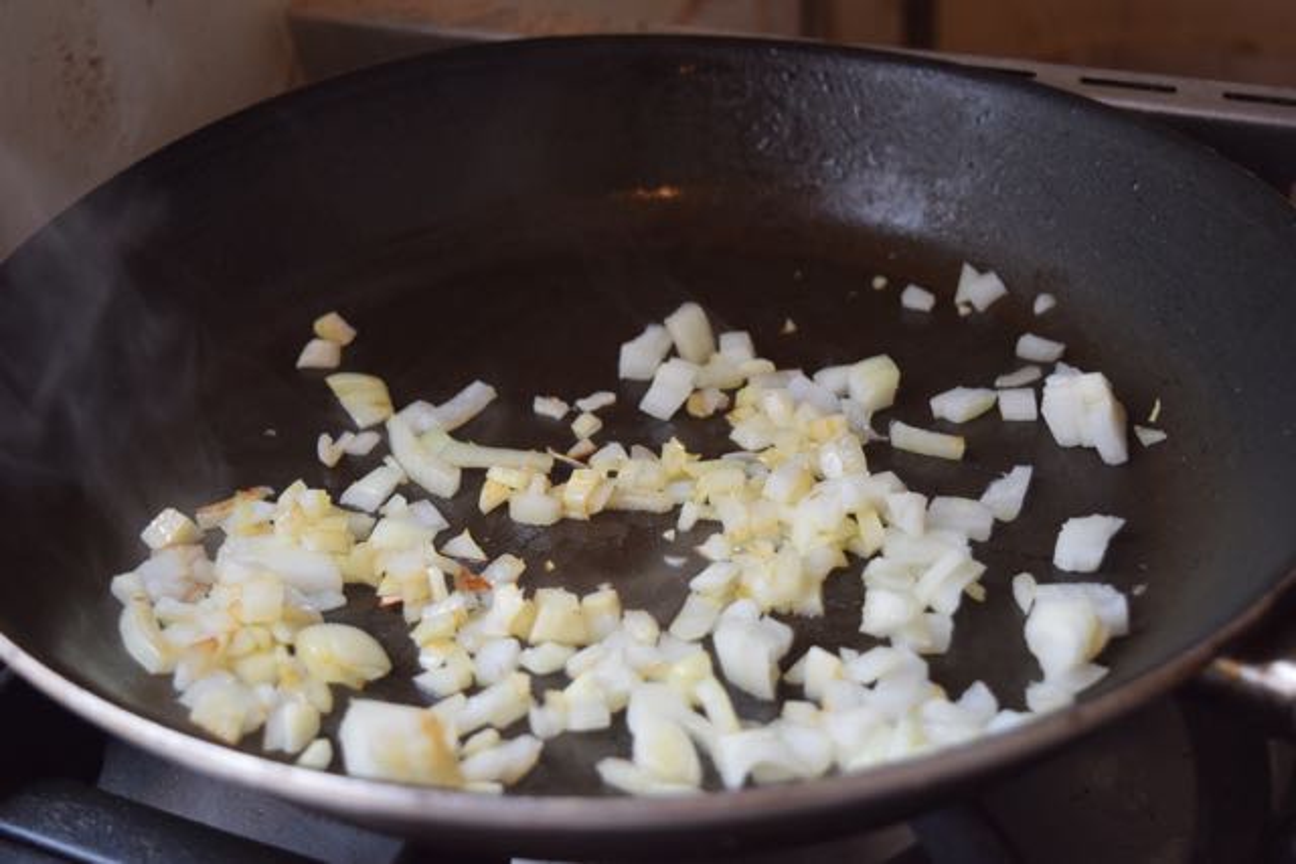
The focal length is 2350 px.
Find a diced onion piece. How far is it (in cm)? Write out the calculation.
Pixel: (397, 743)
Edge pixels: (341, 727), (458, 763)
Size in pixels = sqrt((458 - 341)^2 + (763 - 727)^2) = 122 px
Physical size: about 2.3 cm
Distance from the camera = focal length * physical size / size in pixels = 2350 * 2.3 / 122 = 44.3 cm
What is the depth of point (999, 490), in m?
0.513
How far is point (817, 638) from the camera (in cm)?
48.3
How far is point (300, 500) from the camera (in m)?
0.516
